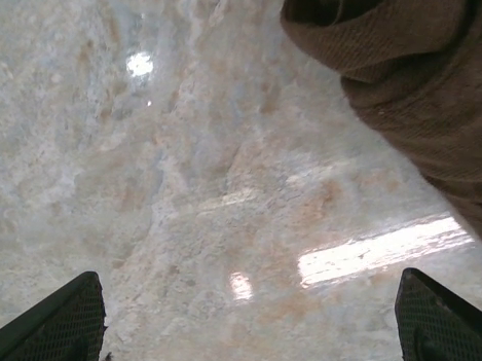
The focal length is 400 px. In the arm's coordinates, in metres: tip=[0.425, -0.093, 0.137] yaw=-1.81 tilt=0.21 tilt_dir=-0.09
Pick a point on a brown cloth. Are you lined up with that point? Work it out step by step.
Brown cloth: at (437, 6)
Going straight down, the gripper lands at: (257, 153)
Gap right in the image ≈ 0.054 m
Gap up in the image ≈ 0.067 m
Image right, in the arm's axes = (cos(yaw), sin(yaw)) = (cos(-1.81), sin(-1.81)) = (-0.237, -0.972)
Image up, in the arm's axes = (-sin(yaw), cos(yaw)) = (0.972, -0.237)
Move = gap right × image right + gap up × image up = 0.054 × (-0.237, -0.972) + 0.067 × (0.972, -0.237) = (0.052, -0.068) m
New position = tip + move = (0.425, -0.093) + (0.052, -0.068) = (0.477, -0.161) m
Length of the move = √(0.052² + (-0.068)²) = 0.086 m
Lined up (within 0.02 m)? 0.086 ≥ 0.02, so no
